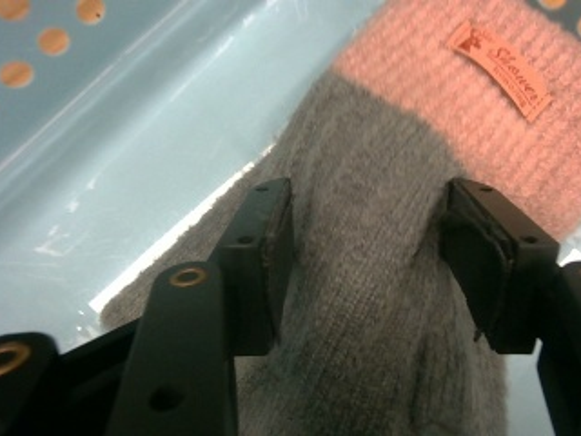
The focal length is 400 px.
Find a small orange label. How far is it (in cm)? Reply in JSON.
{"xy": [474, 42], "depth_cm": 11.9}
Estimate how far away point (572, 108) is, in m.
0.116
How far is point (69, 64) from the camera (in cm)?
13.1
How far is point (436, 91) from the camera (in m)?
0.120
